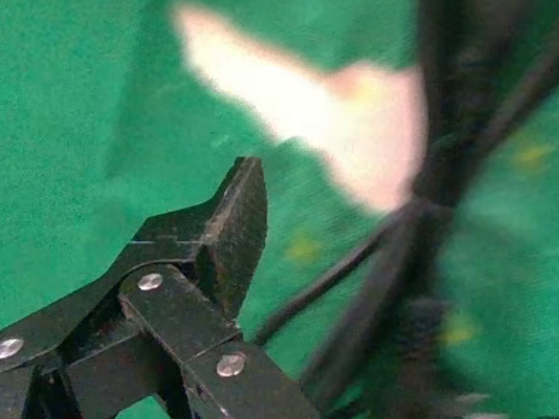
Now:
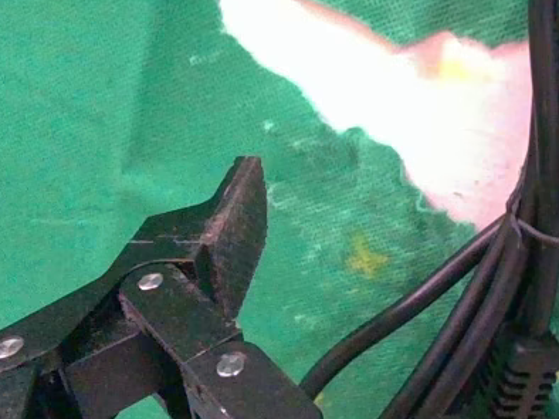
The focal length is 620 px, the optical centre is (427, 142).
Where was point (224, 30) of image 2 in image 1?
[192, 63]
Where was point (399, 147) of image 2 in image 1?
[329, 151]
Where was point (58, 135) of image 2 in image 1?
[47, 153]
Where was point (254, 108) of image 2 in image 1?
[214, 125]
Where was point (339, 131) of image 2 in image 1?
[282, 140]
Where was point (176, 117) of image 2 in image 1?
[148, 134]
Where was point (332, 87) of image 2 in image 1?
[275, 105]
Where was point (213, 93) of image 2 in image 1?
[179, 113]
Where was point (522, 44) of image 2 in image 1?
[417, 69]
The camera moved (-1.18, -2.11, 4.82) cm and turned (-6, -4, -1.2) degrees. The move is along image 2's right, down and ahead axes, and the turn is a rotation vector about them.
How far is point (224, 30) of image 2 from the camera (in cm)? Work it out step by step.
In image 1: (192, 63)
Lens distortion: small
Without the rotation = (192, 63) rotated by (6, 4, 1.2) degrees = (239, -6)
Parallax in y = -6 - 30 = -36 px
Pixels from centre = -6 - 142 = -148 px
Depth = (focal length * move down - pixels from centre * move ahead) / parallax = (620 * (-2.11) - (-148) * 4.82) / (-36) = (-1308.2 - (-713.36)) / (-36) = -594.84 / (-36) = 16.5 cm
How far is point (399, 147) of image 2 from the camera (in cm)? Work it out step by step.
In image 1: (329, 151)
Lens distortion: small
Without the rotation = (329, 151) rotated by (6, 4, 1.2) degrees = (373, 85)
Parallax in y = 85 - 147 = -62 px
Pixels from centre = 85 - 142 = -57 px
Depth = (focal length * move down - pixels from centre * move ahead) / parallax = (620 * (-2.11) - (-57) * 4.82) / (-62) = (-1308.2 - (-274.74)) / (-62) = -1033.46 / (-62) = 16.7 cm
